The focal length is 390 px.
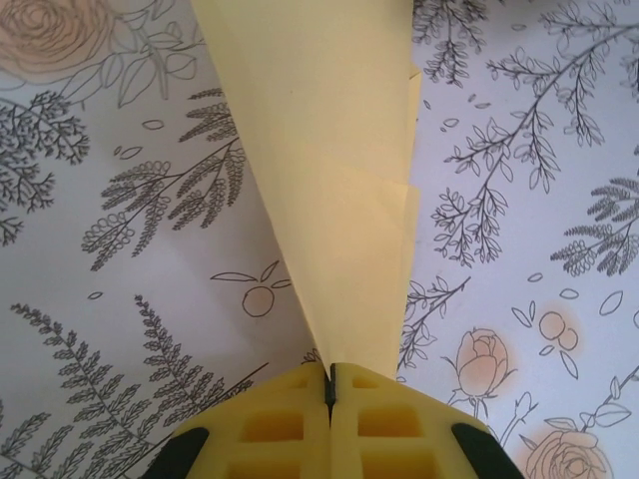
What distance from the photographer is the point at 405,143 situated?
0.397ft

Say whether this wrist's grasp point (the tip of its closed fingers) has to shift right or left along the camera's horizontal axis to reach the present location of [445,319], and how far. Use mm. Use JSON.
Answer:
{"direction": "right", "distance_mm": 33}

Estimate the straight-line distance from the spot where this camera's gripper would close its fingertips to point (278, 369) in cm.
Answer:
1.5

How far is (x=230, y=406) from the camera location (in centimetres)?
7.0

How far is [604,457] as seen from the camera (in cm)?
11.0

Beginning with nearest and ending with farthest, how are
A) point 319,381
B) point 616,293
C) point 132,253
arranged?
point 319,381
point 132,253
point 616,293

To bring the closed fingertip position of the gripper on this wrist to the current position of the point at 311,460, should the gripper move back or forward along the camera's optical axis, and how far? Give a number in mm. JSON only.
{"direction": "back", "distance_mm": 39}

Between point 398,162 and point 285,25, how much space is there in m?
0.055

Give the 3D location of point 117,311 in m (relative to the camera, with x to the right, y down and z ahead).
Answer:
(-0.052, 0.018, 0.098)

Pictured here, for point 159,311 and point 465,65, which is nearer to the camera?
point 159,311

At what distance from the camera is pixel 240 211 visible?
10.8 cm

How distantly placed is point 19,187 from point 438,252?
4.56 inches

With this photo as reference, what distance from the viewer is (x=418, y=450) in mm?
57

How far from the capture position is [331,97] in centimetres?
11.7

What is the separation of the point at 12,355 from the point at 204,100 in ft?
0.269

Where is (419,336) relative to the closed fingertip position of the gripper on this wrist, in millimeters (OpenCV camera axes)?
(25, -7, 15)

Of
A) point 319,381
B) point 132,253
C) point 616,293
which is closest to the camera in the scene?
point 319,381

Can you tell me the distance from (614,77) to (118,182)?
0.172 meters

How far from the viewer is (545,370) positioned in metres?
0.113

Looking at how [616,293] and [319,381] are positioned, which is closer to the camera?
[319,381]

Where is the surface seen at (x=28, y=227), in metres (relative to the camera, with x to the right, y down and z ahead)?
(-0.075, -0.003, 0.099)

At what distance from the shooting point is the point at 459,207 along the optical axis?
0.393 feet

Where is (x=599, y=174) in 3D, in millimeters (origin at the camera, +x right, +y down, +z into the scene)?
(94, -23, 131)

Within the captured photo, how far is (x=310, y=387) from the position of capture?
0.254 feet

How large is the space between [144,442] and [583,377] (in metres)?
0.123

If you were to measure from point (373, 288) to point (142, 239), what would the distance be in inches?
2.51
